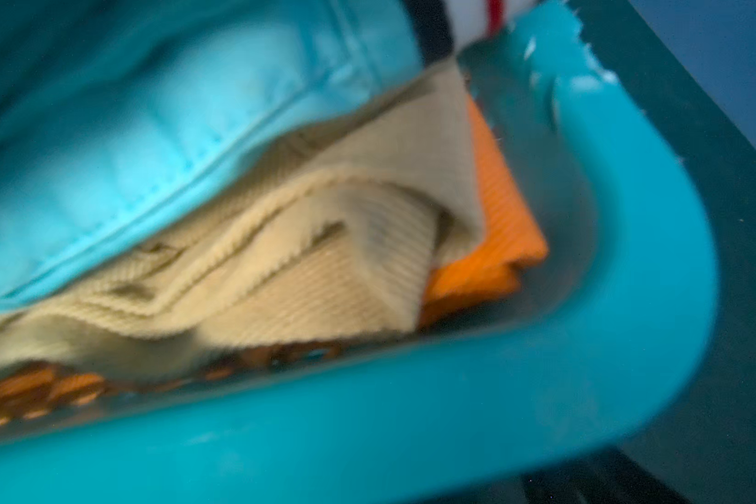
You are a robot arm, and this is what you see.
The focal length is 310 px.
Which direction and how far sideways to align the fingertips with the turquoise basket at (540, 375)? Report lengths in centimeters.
2 cm right.
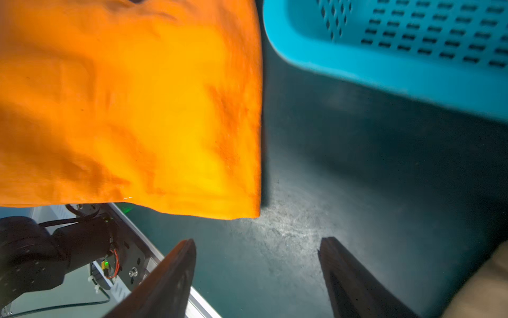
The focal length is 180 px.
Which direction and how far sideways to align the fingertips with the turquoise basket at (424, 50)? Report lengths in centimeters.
15 cm right.
